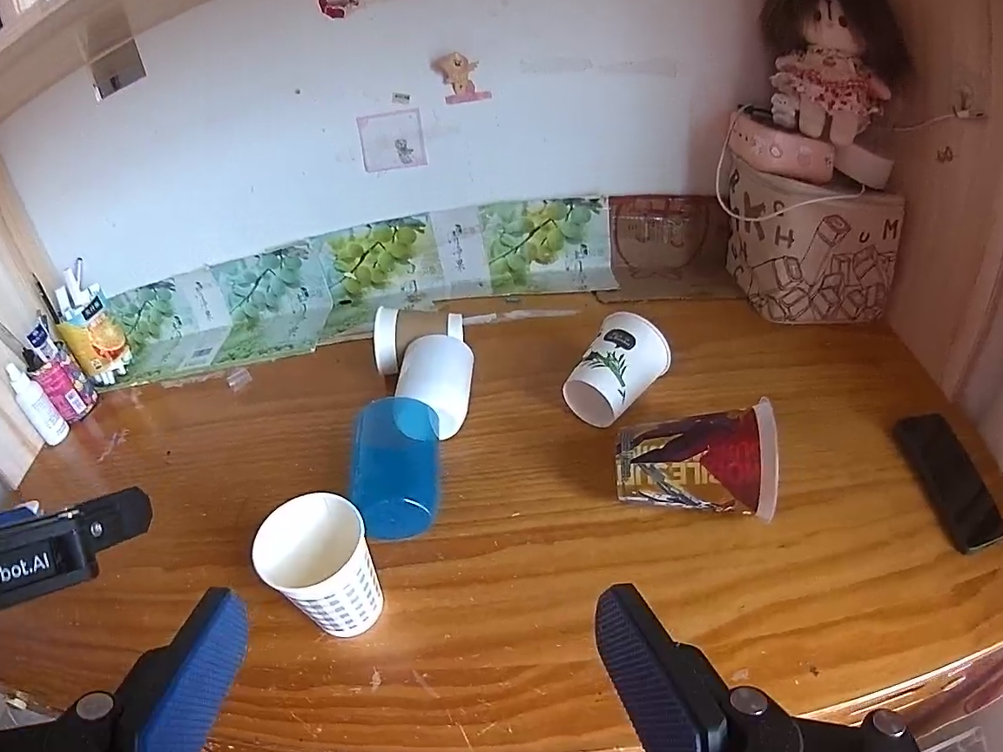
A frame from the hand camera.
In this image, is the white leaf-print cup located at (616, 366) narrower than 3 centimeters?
no

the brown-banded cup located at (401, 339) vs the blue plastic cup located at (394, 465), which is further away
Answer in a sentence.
The brown-banded cup, it's more distant.

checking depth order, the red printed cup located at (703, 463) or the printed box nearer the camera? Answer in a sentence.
I'd say the red printed cup.

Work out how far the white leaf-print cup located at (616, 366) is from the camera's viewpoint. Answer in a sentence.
The depth is 41.4 centimeters.

